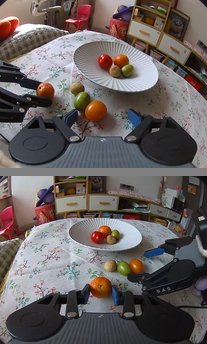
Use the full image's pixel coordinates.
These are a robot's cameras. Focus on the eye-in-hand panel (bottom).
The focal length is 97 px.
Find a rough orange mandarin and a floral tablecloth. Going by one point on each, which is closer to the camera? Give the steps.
Rough orange mandarin: pixel (101, 287), depth ≈ 14.0 cm
Floral tablecloth: pixel (51, 266), depth ≈ 20.2 cm
Compare the depths: 14.0 < 20.2
Answer: rough orange mandarin
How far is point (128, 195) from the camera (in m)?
1.009
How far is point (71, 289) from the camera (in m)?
0.169
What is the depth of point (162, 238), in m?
0.361
